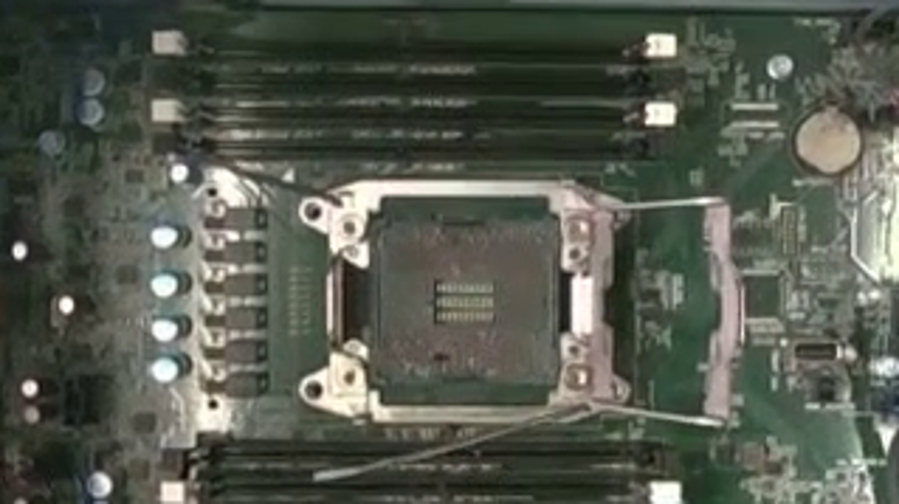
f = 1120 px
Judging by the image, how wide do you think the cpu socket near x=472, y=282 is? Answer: 8.6 cm
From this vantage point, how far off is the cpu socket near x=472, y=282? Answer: 35.0 cm
